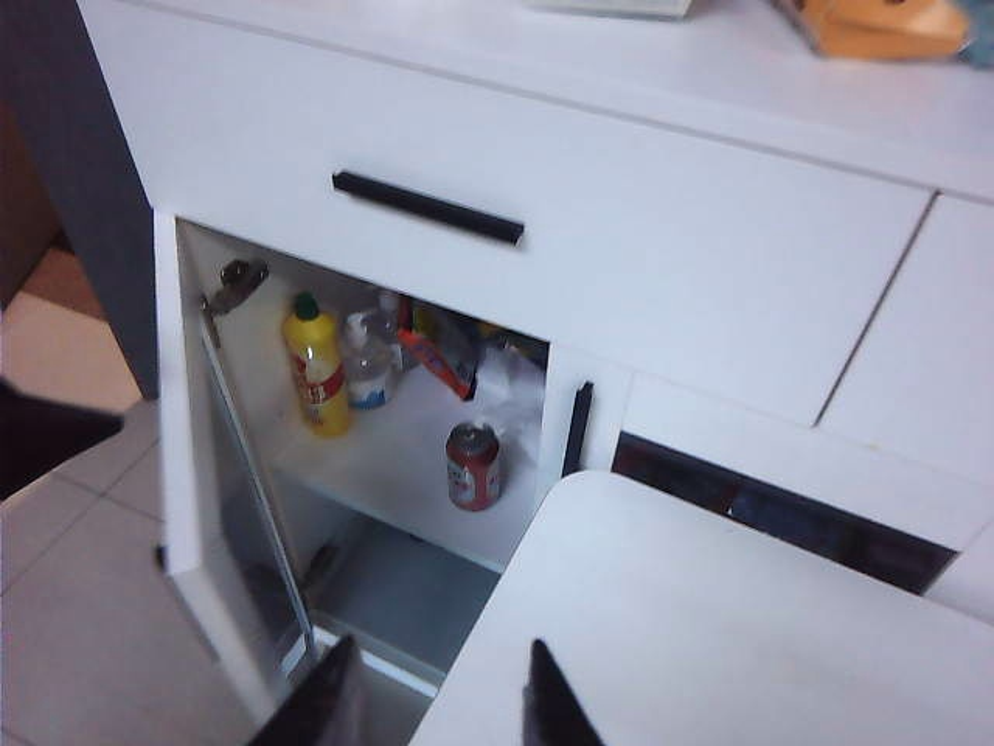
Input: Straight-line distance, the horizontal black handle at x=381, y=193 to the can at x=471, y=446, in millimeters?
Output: About 437 millimeters.
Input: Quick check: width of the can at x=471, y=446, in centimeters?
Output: About 6.3 centimeters.
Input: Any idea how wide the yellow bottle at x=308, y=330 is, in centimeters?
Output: About 6.3 centimeters.
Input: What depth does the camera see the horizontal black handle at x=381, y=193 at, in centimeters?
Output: About 50.4 centimeters.
